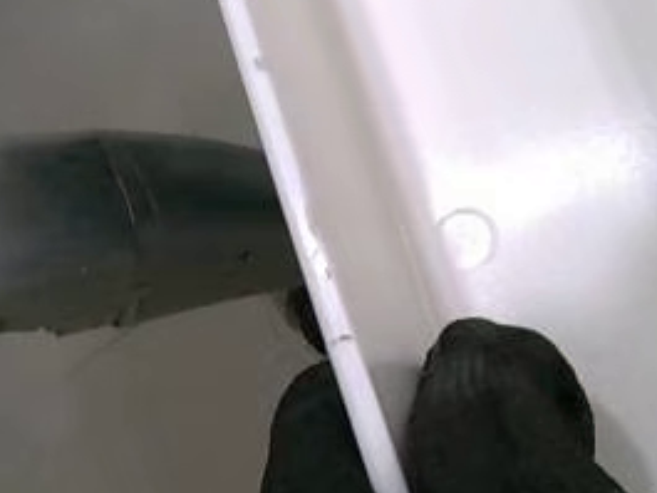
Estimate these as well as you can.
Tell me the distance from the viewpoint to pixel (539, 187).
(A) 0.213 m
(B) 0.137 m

B

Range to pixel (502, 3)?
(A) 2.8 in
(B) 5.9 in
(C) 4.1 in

B

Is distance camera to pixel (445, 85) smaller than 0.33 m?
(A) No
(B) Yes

B

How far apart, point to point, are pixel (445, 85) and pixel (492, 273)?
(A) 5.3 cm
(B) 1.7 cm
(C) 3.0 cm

C

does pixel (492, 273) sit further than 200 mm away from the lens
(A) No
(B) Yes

A

